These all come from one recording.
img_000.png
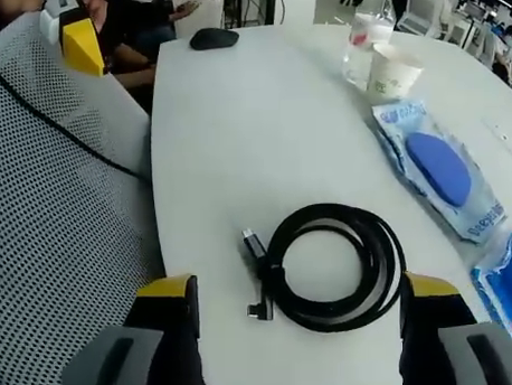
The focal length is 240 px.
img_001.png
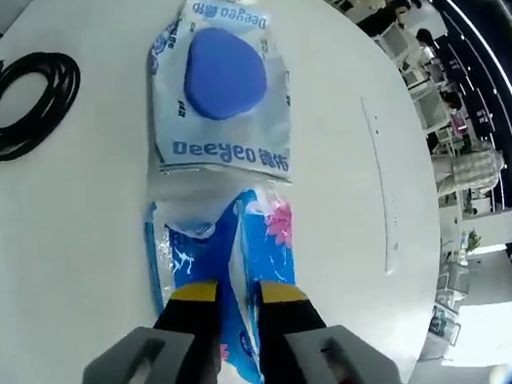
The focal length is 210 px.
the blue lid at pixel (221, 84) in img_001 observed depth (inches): 6
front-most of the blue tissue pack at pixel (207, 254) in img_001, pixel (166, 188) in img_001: blue tissue pack at pixel (207, 254) in img_001
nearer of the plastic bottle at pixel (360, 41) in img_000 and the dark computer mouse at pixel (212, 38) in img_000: plastic bottle
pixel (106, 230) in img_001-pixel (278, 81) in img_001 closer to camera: pixel (106, 230) in img_001
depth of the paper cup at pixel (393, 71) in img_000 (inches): 9
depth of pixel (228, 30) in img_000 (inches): 15
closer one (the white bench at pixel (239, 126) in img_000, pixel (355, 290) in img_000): pixel (355, 290) in img_000
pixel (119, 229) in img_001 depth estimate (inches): 4
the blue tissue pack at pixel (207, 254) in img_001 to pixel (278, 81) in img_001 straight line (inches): 7
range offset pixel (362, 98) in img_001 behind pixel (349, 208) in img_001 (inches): 3
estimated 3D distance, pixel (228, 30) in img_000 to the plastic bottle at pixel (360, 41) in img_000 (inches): 11
